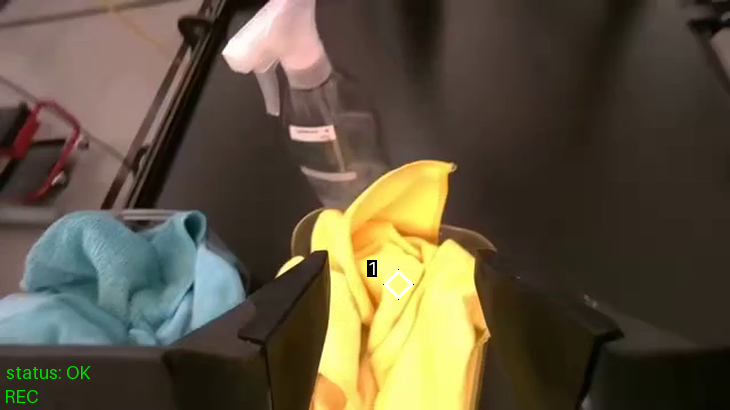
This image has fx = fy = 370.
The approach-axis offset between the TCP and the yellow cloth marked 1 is 144 mm.
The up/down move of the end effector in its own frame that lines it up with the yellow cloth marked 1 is 92 mm down.
